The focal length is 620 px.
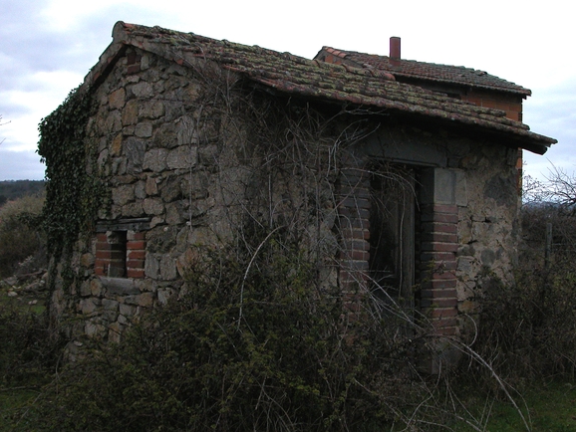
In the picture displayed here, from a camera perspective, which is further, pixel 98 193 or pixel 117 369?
pixel 98 193

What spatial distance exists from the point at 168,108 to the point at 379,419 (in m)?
3.25

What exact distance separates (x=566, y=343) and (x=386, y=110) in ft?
9.10

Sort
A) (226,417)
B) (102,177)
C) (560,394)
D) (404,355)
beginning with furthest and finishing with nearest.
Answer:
(102,177) > (560,394) > (404,355) > (226,417)

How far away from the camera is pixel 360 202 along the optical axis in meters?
5.36

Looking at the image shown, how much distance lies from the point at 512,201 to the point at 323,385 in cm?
358

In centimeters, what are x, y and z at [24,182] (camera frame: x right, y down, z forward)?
(-2236, -281, 5308)

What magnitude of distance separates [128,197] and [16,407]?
2.11 metres

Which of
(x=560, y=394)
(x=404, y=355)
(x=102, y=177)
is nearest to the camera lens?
(x=404, y=355)

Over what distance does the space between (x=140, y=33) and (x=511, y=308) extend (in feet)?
14.3

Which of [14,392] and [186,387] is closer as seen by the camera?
[186,387]

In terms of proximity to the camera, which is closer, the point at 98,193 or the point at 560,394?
the point at 560,394

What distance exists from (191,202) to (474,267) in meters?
2.91

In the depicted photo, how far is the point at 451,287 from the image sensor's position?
597cm

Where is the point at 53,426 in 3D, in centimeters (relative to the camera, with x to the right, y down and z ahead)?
(-158, 142, 413)

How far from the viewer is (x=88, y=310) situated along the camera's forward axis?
6.50m

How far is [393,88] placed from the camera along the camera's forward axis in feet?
20.9

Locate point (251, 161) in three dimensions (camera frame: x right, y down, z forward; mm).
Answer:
(-289, -432, 4954)

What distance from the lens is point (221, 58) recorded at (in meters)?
5.00

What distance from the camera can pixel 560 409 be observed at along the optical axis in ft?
16.5

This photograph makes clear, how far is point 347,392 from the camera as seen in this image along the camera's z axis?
3.77m

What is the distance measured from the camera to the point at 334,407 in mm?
3722

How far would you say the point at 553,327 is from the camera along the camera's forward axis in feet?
18.8
